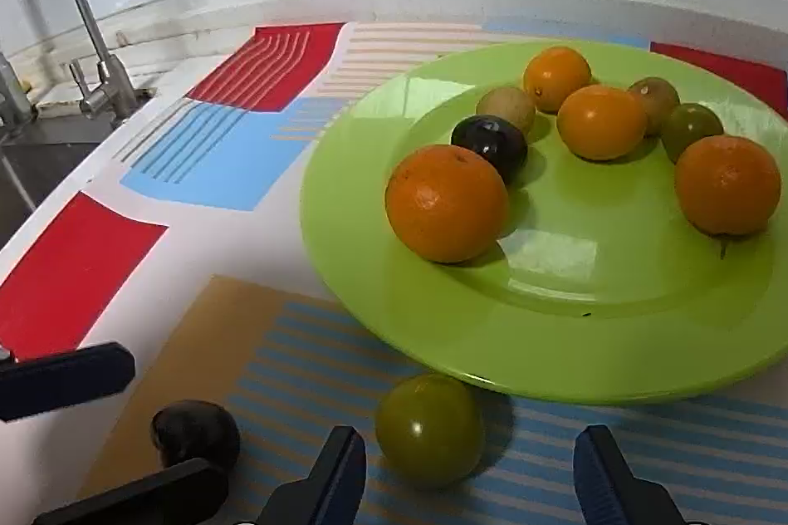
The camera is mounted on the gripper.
Question: in the image, relative to the green plate located at (570, 344), is the loose green fruit located at (432, 429) left or right?
Answer: left

Question: Is the loose green fruit located at (432, 429) narrow enough to fit in the gripper, which opens to 1.6 centimeters? Answer yes or no.
Answer: no

Question: Compared to the loose dark fruit located at (196, 432), is the loose green fruit located at (432, 429) more to the left or to the right in this photo?
Answer: right

Question: On the screen, to get to the green plate located at (570, 344), which vertical direction does the loose dark fruit located at (196, 432) need to take?
Answer: up

